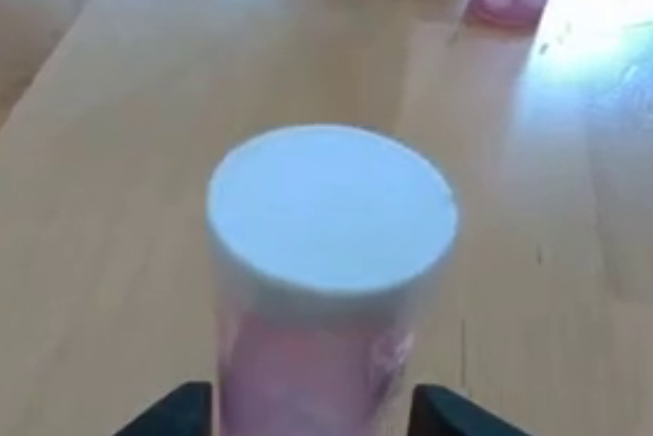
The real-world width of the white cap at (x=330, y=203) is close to 0.027 m.
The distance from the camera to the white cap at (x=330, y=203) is 0.085 m.
